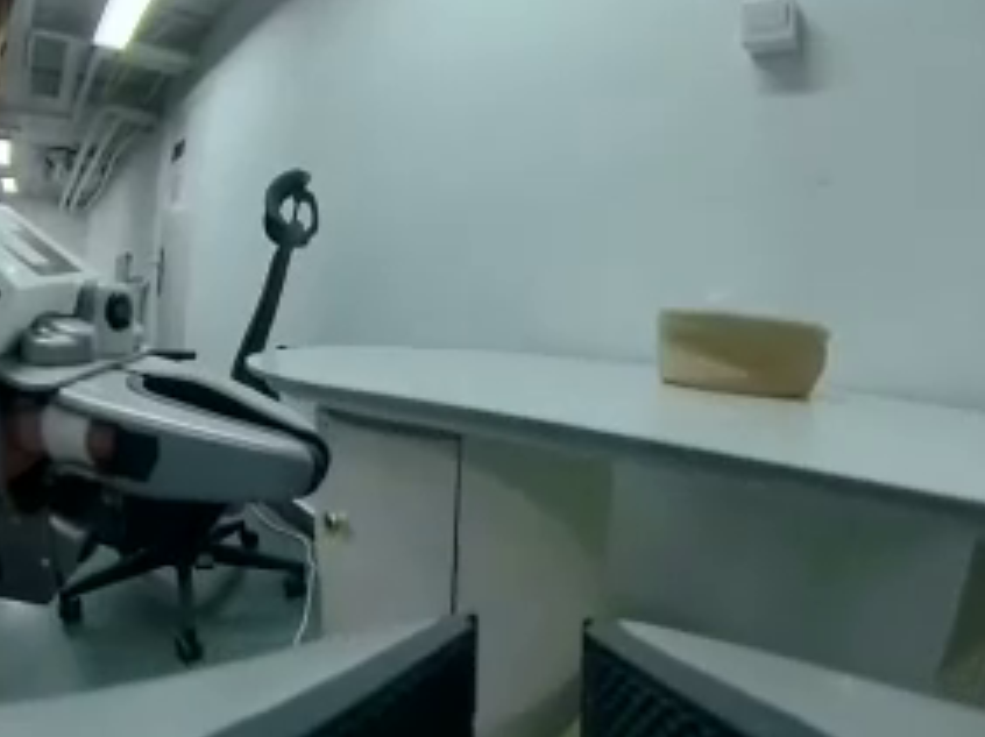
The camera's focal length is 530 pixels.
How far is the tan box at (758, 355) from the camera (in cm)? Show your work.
Actual span: about 19.9 cm
Edge pixels: (658, 344), (825, 363)
Span in the image = sqrt((825 - 658)^2 + (363 - 344)^2) = 168 px
Distance from the camera = focal length * actual span / span in the image = 530 * 19.9 / 168 = 62.8 cm
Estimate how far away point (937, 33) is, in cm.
58.6
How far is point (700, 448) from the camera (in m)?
0.315
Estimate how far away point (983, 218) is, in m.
0.577
